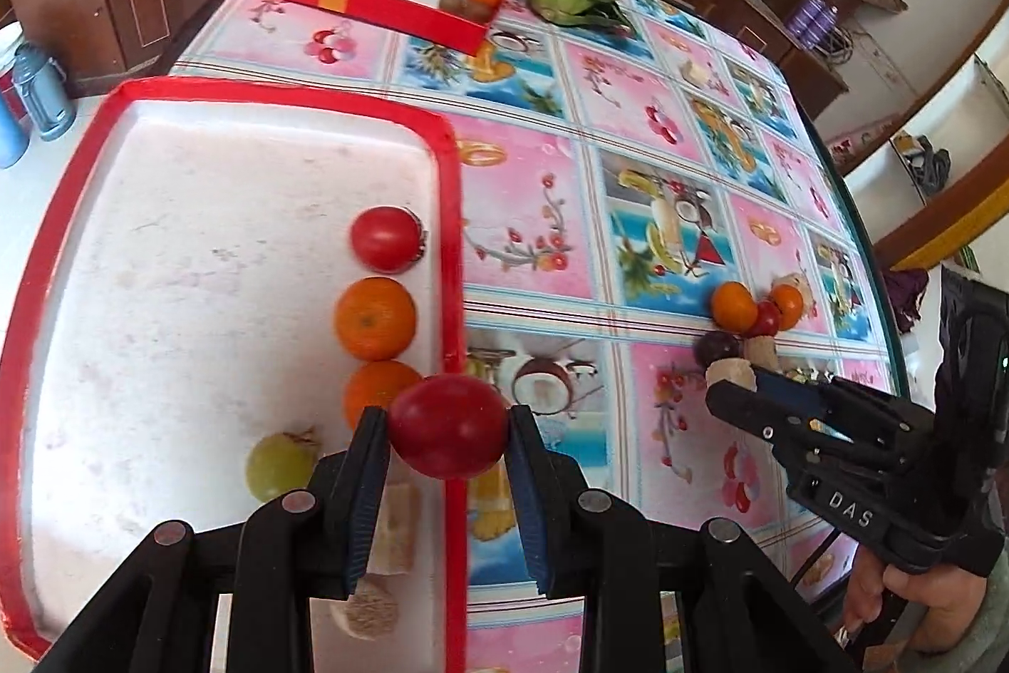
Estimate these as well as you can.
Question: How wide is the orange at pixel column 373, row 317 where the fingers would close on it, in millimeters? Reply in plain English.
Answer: To grasp the orange at pixel column 373, row 317, the gripper must open about 34 mm.

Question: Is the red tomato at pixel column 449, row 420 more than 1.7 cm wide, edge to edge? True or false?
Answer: true

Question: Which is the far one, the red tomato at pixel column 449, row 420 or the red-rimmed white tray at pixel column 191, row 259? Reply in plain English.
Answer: Looking at the red tomato at pixel column 449, row 420 and the red-rimmed white tray at pixel column 191, row 259, the one further back is the red-rimmed white tray.

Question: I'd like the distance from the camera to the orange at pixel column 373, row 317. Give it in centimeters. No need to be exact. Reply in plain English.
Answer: From the viewpoint of this photo, the orange at pixel column 373, row 317 is 17 cm away.

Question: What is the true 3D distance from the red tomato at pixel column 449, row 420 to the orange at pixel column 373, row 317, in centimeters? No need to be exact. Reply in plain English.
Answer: The estimated distance from the orange at pixel column 373, row 317 to the red tomato at pixel column 449, row 420 is 8 cm.

